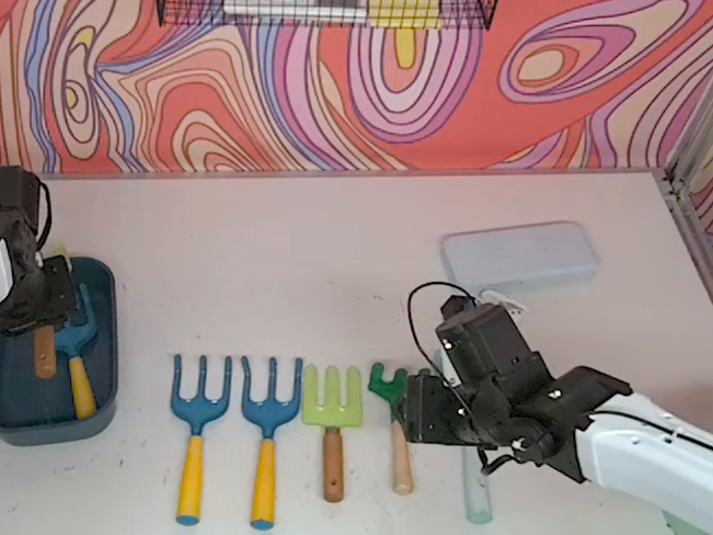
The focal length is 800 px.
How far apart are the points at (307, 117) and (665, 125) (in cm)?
54.4
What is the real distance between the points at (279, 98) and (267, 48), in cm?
8.3
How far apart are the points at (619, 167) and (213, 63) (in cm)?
66.4
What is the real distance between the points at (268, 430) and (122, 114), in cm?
52.3
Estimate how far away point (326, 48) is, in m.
1.102
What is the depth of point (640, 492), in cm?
57.2
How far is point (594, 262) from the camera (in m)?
1.101
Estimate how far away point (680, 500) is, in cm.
53.9
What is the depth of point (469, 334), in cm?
68.7
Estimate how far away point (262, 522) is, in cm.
87.6
